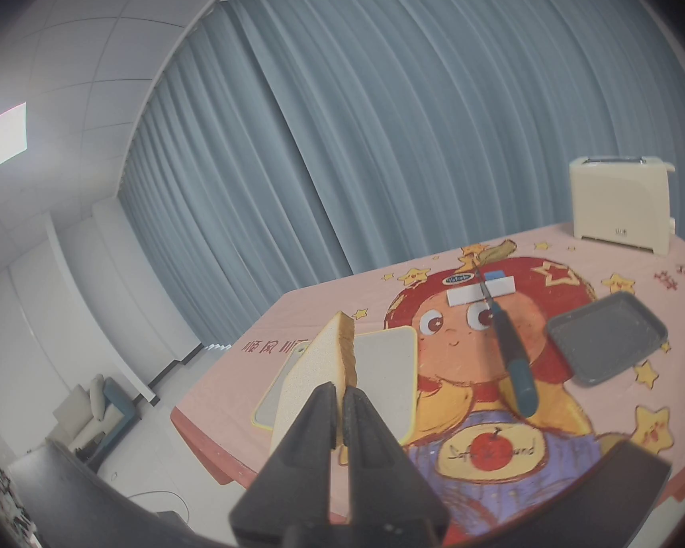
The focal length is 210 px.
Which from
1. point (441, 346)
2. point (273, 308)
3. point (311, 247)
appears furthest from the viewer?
point (311, 247)

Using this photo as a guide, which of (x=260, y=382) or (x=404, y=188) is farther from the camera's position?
(x=404, y=188)

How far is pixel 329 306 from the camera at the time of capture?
0.541 m

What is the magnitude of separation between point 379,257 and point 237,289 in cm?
134.5

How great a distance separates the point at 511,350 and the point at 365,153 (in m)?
1.051

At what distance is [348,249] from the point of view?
3.780 ft

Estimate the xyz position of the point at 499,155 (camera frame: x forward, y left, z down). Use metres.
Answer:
(0.710, -0.693, -0.529)

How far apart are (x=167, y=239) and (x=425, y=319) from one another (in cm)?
266.8

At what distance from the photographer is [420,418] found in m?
0.186

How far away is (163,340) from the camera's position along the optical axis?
2.492 metres

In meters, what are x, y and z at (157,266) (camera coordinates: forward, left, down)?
(2.311, 2.608, -0.132)

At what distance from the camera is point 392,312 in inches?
15.52

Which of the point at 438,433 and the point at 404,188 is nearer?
the point at 438,433

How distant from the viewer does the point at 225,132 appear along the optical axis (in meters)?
1.090

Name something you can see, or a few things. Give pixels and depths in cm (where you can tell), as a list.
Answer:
- dark handle (508,344): 15.6 cm
- bread (318,372): 10.3 cm
- dark square plate (605,335)

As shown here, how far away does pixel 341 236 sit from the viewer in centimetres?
112.8

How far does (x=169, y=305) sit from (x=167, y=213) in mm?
1672

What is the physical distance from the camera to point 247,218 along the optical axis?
1.375 meters
